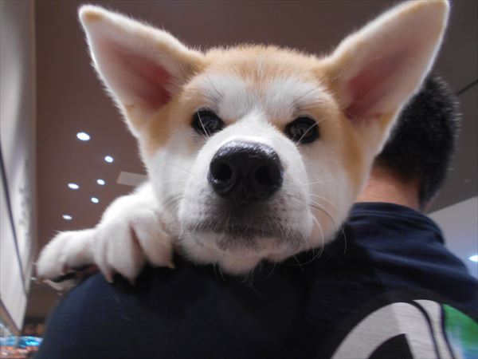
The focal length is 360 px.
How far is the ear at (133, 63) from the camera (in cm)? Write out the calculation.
Opposite edges: (78, 9), (174, 95)
True span ≈ 10.4 cm
Span in the image = √((174 - 78)² + (95 - 9)²) = 129 px
Distance = focal length × true span / span in the image = 360 × 10.4 / 129 = 29.0 cm
